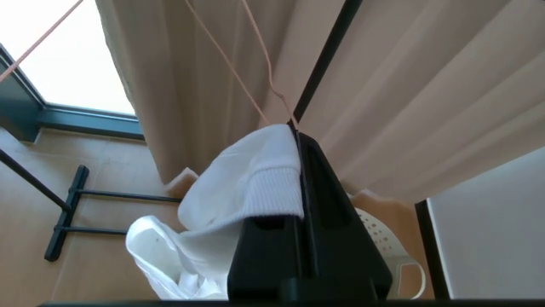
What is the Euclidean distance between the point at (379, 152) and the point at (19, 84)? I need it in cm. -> Estimated: 151.5 centimetres.
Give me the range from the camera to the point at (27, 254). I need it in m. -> 1.087 metres from the camera.
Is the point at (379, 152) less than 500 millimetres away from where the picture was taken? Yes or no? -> No
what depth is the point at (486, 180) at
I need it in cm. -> The depth is 115.4 centimetres.
